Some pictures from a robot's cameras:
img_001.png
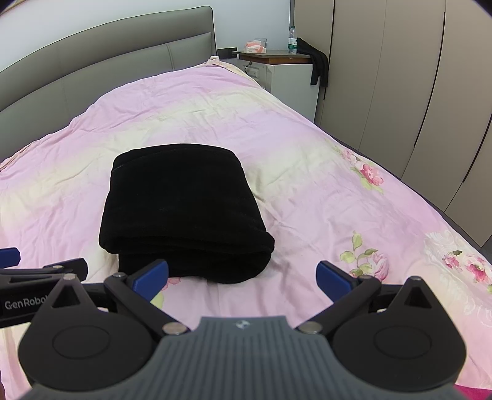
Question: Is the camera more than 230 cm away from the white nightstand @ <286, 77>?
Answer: no

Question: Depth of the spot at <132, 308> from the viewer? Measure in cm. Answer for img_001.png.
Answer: 6.5 cm

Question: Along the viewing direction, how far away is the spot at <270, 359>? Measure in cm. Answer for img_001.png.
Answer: 4.5 cm

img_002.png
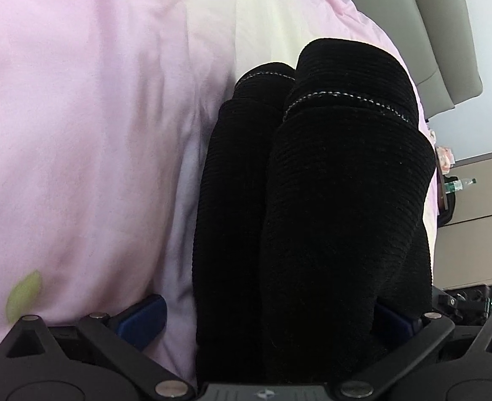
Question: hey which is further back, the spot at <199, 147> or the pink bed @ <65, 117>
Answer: the spot at <199, 147>

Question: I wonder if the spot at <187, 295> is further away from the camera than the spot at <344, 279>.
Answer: yes

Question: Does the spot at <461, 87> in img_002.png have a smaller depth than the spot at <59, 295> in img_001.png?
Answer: no

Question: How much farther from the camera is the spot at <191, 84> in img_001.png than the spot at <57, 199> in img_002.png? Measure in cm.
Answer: 77.0 cm

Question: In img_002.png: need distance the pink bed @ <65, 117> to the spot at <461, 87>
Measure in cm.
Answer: 159.2 cm

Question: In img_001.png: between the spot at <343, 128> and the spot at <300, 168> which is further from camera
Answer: the spot at <343, 128>

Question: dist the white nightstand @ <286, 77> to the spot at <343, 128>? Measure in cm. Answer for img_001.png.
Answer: 63.7 cm

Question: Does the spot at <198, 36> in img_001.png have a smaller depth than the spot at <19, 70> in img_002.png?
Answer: no

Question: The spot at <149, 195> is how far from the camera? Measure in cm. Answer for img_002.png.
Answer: 14.1 cm

